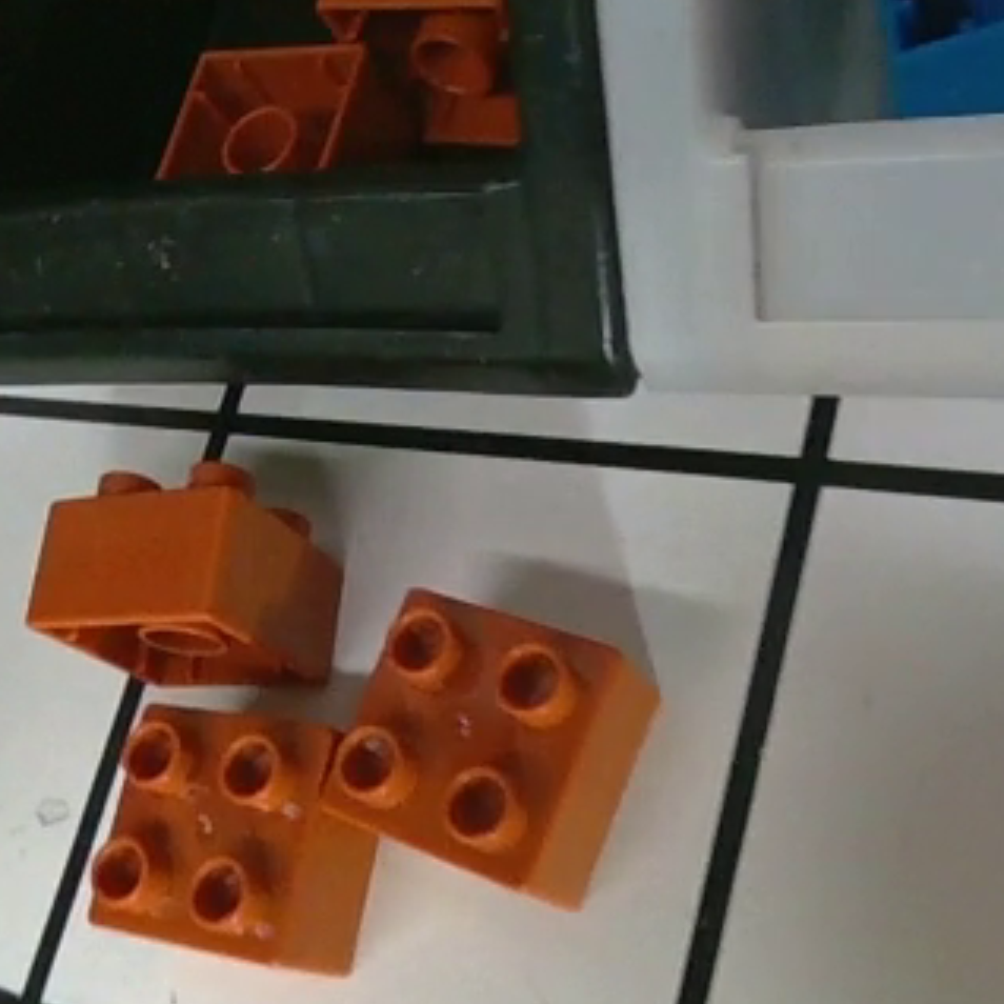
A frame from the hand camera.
Q: Look at the orange brick at (x=191, y=585): is the orange-brown brick at (x=494, y=743) to its left or its right in the photo?
(A) left
(B) right
A: B
Q: With an aperture of 3 cm, is the gripper too narrow for the orange brick at (x=191, y=585)?
(A) Yes
(B) No
A: A
Q: in the photo, does the orange brick at (x=191, y=585) have to go down or up to get to the orange-brown brick at (x=494, y=743)?
(A) up
(B) down
A: B
